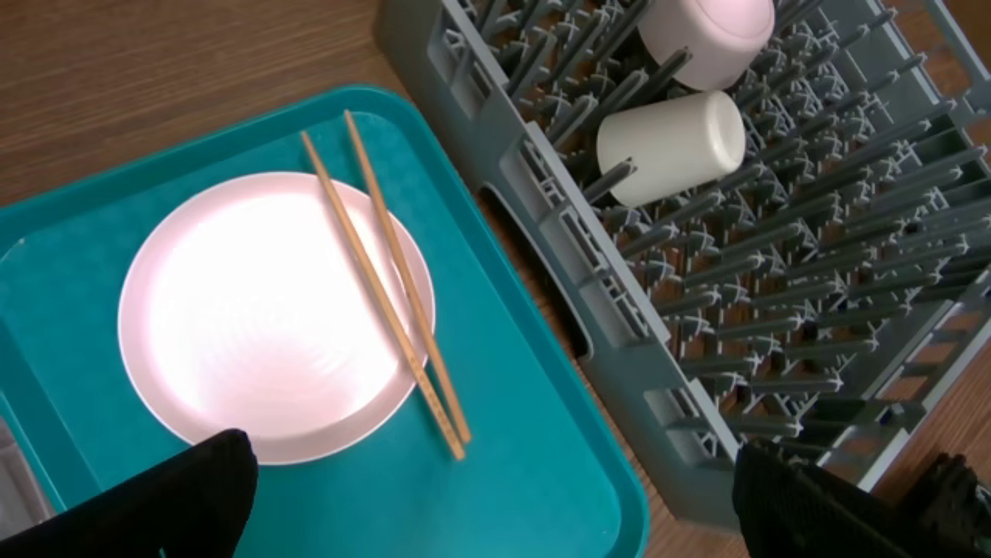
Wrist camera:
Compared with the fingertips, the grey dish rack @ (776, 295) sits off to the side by 241 mm to the right.
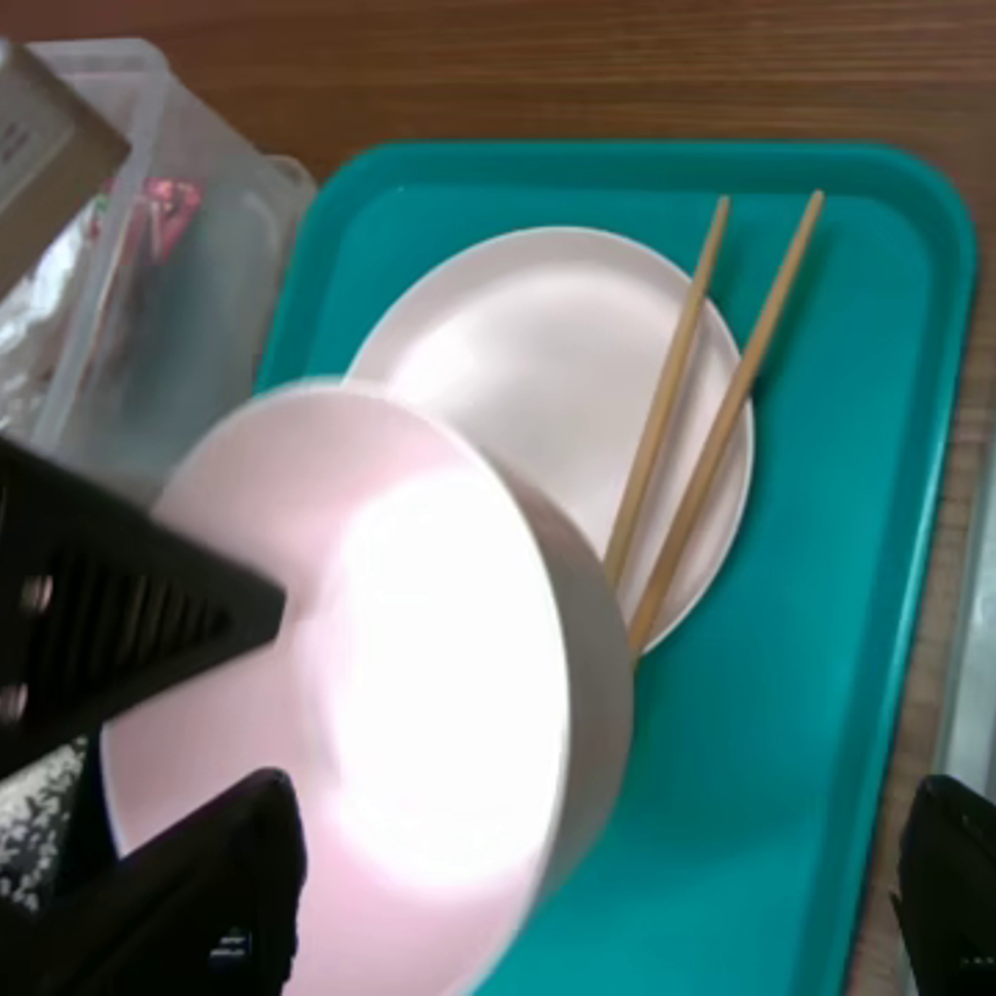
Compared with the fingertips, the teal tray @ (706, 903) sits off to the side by 36 mm to the right.
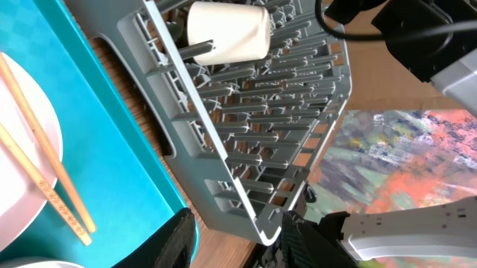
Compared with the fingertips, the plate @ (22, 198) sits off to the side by 176 mm to the left.
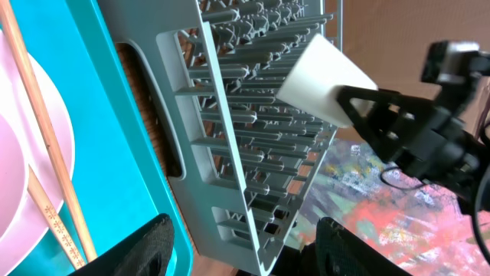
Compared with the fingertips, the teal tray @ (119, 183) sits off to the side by 122 mm to the left.
